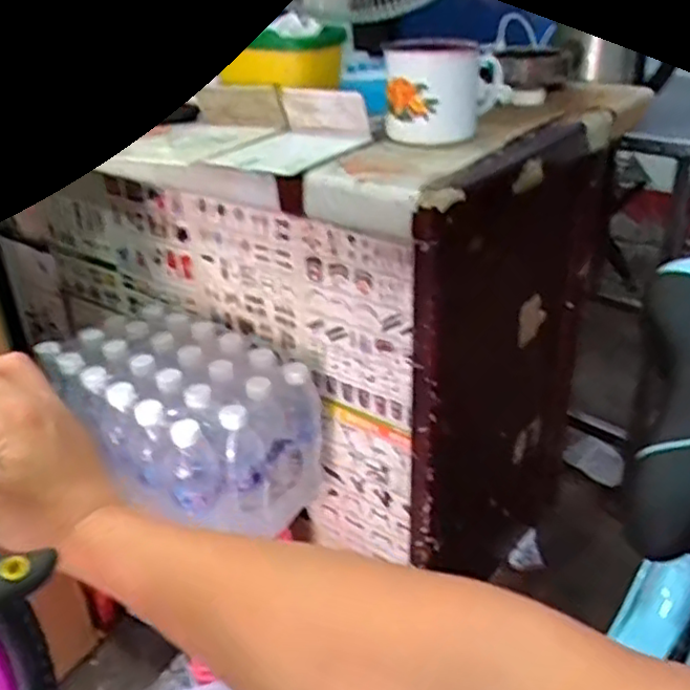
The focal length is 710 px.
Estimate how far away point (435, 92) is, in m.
0.697
